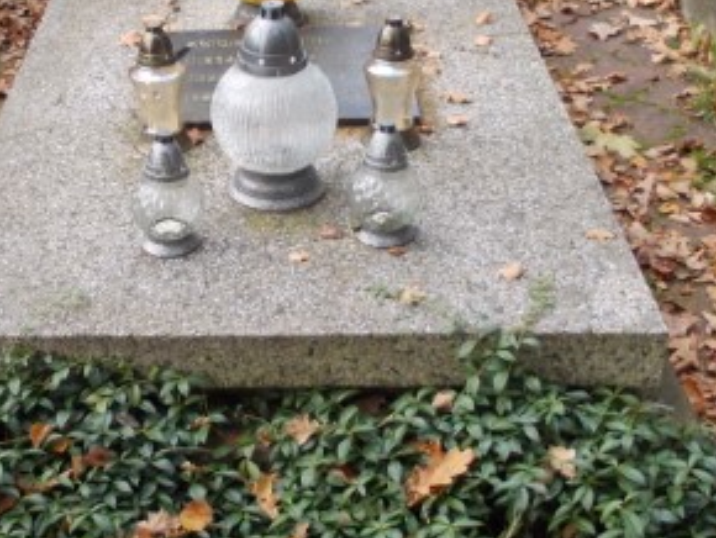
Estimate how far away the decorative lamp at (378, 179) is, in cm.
184.7
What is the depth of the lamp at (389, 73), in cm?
212.4
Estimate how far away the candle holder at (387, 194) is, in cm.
184.7
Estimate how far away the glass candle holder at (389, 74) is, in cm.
212.4
